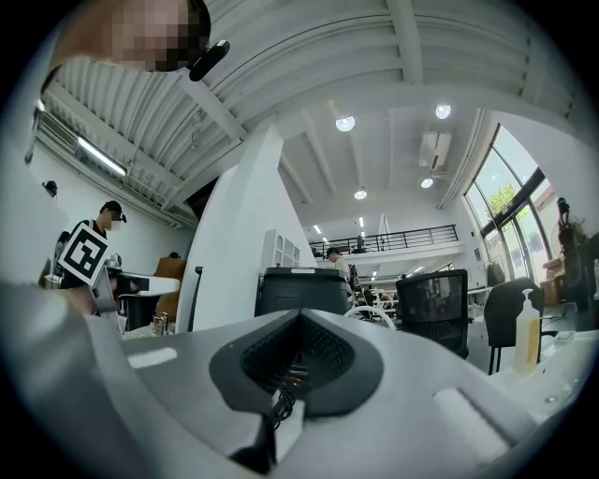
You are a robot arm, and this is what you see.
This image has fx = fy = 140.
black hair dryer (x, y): not in frame
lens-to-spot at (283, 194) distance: 3.1 m
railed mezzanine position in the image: (412, 239)
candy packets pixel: not in this picture
